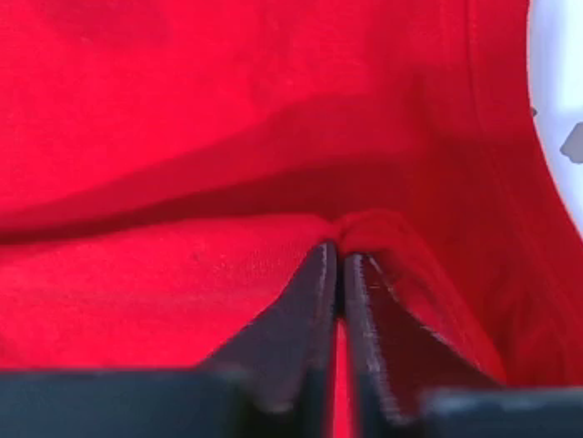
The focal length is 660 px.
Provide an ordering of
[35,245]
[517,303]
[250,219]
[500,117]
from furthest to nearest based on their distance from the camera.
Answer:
1. [35,245]
2. [250,219]
3. [517,303]
4. [500,117]

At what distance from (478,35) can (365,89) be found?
1.43 inches

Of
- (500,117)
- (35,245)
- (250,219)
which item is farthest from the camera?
(35,245)

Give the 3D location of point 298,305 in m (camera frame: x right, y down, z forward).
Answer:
(0.001, 0.014, 0.106)

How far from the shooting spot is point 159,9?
0.198m

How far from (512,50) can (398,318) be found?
0.312 ft

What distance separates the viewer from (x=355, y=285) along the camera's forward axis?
11.8cm

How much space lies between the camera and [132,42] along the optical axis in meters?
0.207

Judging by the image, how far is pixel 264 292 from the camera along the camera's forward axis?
0.226m

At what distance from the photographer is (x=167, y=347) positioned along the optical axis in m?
0.258

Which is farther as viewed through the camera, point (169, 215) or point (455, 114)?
point (169, 215)

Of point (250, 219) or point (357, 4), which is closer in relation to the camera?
point (357, 4)

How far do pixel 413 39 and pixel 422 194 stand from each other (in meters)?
0.047

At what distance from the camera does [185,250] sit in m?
0.234

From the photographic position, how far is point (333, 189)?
0.672ft

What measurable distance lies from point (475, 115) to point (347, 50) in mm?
40

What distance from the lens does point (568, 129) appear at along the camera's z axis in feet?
0.544

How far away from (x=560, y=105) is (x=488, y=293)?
0.063 meters

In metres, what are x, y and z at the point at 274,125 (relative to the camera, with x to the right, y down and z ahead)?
(-0.005, -0.029, 0.202)

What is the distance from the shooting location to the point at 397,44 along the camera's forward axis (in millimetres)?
176

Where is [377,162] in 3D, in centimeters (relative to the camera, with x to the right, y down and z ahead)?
(2.6, -1.7, 19.5)

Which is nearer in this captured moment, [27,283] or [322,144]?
[322,144]
